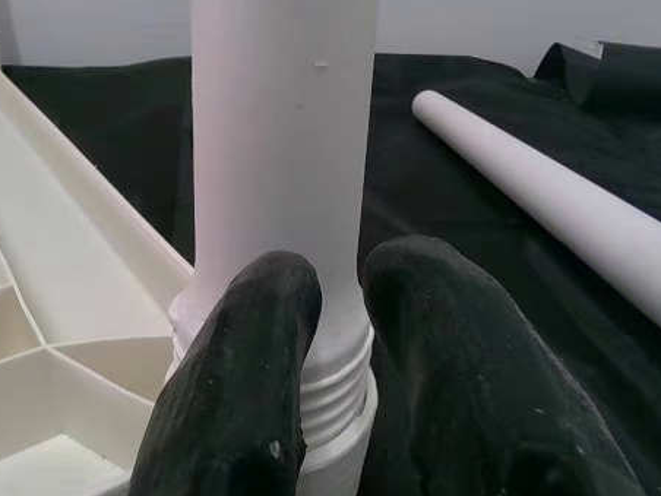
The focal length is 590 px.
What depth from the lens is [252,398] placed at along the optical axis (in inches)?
2.46

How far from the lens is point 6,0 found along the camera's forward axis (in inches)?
19.46

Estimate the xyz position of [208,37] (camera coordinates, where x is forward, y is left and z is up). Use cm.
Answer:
(10.1, 2.2, 3.7)

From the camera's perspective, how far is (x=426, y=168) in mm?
382

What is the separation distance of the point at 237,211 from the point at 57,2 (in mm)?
499

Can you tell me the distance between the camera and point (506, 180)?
1.078 feet

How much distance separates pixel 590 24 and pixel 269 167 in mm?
573

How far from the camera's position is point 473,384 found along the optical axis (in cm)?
6.3

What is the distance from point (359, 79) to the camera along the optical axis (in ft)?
0.344

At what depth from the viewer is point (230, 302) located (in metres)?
0.079

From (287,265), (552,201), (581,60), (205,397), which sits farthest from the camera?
(581,60)

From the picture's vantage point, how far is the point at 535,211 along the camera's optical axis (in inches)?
11.90

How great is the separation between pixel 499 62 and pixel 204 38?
0.535 m

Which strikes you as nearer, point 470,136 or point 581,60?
point 470,136

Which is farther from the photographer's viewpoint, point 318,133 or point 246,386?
point 318,133

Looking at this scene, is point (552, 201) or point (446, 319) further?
point (552, 201)

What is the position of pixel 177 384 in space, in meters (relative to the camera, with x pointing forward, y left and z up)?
(0.068, 0.018, -0.016)

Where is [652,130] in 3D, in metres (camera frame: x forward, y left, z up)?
(0.459, -0.247, 0.090)

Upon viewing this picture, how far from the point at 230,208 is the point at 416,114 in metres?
0.357

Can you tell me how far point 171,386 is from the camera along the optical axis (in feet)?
0.225

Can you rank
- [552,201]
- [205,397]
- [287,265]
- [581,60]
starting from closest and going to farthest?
1. [205,397]
2. [287,265]
3. [552,201]
4. [581,60]

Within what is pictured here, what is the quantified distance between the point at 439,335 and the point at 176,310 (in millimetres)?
69

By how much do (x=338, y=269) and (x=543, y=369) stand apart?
57 millimetres
